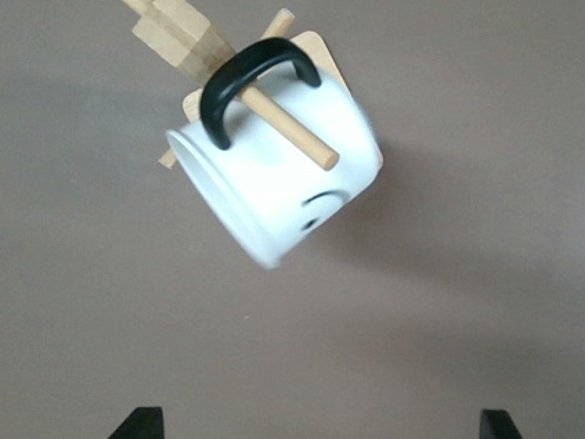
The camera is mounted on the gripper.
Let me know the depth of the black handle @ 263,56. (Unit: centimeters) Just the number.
24
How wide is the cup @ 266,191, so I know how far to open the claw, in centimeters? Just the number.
10
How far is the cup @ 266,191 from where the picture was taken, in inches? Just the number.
11
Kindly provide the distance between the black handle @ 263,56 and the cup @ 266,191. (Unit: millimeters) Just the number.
71
